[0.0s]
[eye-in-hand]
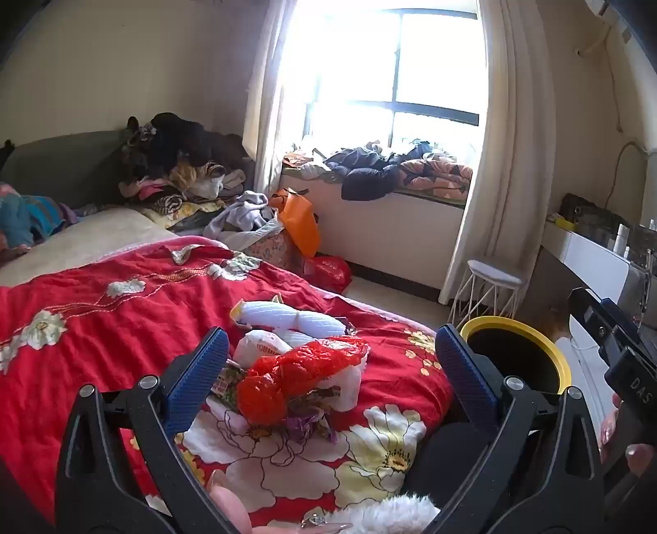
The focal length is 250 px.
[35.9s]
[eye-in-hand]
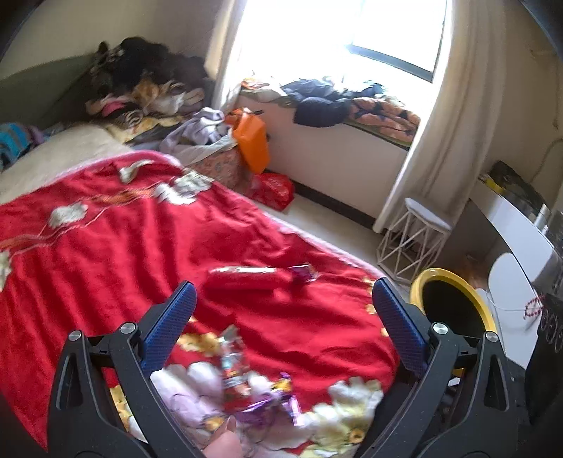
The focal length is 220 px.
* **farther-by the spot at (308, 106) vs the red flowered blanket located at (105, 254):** 109.4 centimetres.
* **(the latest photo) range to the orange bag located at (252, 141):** 136.8 centimetres.
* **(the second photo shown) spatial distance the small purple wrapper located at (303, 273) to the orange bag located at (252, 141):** 127.1 centimetres.
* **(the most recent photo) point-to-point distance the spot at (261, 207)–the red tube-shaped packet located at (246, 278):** 119.7 centimetres.
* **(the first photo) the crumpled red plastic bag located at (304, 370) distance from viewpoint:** 21.3 centimetres.
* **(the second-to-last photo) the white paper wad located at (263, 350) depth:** 27.6 centimetres.
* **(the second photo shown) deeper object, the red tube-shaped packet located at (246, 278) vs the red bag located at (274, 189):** The red bag.
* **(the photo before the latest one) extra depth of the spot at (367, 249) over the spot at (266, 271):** 117.5 centimetres.
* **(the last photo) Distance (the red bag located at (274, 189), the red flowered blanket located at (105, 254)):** 128.0 centimetres.
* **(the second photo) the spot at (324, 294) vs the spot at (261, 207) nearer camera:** The spot at (324, 294).
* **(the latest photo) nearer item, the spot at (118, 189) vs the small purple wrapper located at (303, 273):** The small purple wrapper located at (303, 273).
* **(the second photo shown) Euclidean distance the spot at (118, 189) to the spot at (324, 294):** 48.0 centimetres.
